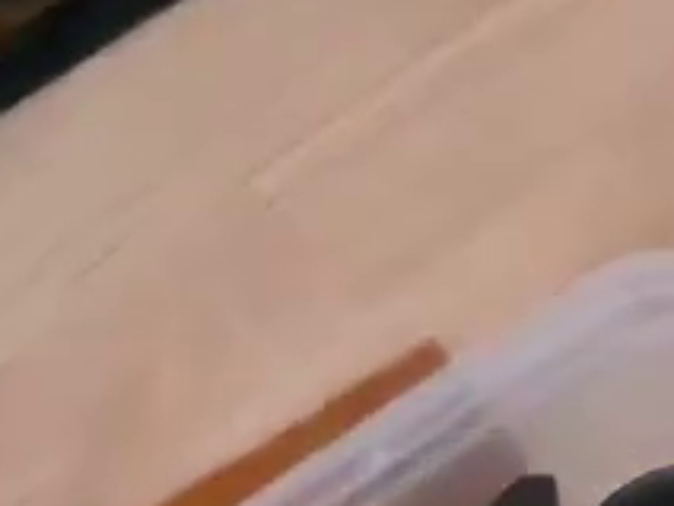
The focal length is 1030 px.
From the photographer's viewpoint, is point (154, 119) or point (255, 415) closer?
point (255, 415)

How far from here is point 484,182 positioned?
0.265 meters

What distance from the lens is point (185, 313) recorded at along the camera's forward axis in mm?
261

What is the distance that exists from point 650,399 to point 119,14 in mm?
175

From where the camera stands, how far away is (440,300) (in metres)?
0.251

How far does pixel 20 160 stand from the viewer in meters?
0.286

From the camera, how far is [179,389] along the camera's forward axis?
0.252 m

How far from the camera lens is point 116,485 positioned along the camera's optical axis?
9.61 inches

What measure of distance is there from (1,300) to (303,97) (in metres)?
0.089

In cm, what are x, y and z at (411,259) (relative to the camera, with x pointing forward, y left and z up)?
(25.7, -1.9, -0.2)

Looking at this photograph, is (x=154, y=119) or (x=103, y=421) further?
(x=154, y=119)

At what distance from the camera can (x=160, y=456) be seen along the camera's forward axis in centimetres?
24.6

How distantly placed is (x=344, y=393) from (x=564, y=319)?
79 mm

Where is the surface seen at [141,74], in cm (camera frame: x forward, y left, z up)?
(29.4, 4.9, 4.6)

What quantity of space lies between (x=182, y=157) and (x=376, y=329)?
0.070 m

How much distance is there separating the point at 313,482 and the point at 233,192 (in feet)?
0.386

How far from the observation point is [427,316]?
0.249 m

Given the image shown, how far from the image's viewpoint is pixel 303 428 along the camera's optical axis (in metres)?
0.240

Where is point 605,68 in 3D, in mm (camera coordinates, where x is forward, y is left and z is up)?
(276, -73, 50)

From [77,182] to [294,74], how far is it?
61 mm
